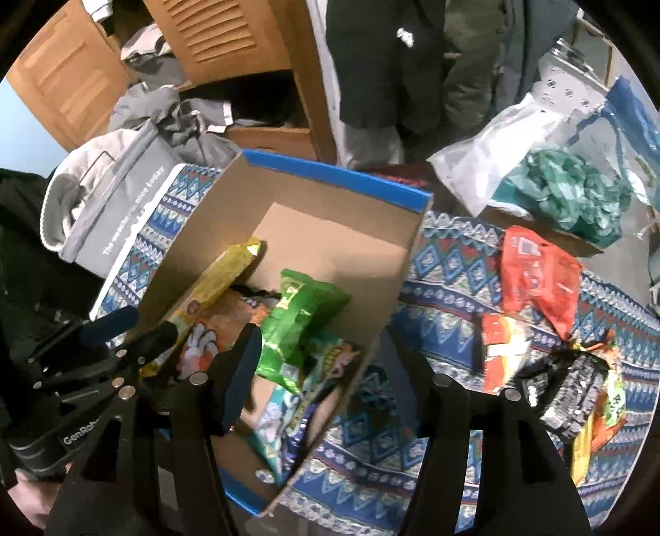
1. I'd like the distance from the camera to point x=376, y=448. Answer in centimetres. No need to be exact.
Approximately 20 centimeters.
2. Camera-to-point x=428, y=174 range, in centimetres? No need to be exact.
Approximately 61 centimeters.
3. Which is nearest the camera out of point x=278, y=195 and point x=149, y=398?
Point x=149, y=398.
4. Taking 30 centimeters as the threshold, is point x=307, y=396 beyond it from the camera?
No.
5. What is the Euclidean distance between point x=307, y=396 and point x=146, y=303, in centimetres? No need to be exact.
Approximately 19 centimeters.
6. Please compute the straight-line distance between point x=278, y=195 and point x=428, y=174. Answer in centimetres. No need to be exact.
Approximately 47 centimeters.
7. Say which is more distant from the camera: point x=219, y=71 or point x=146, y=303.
Point x=219, y=71.
